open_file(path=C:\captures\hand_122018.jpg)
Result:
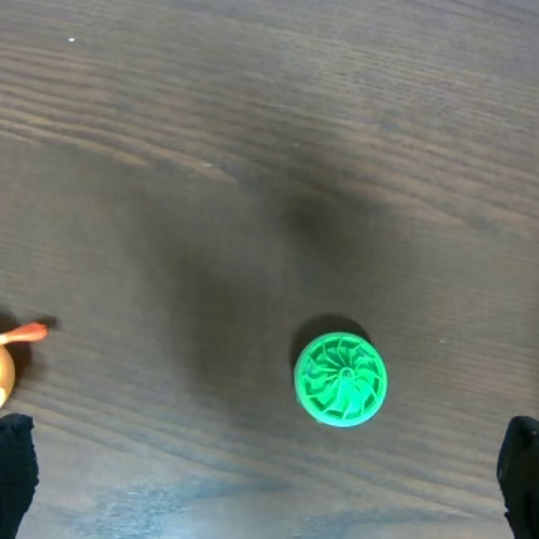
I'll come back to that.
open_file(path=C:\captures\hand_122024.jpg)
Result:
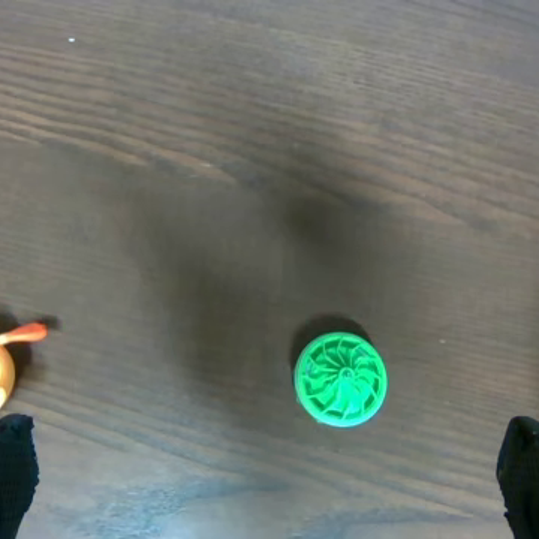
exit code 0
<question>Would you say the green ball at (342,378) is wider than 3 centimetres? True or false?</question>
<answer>True.</answer>
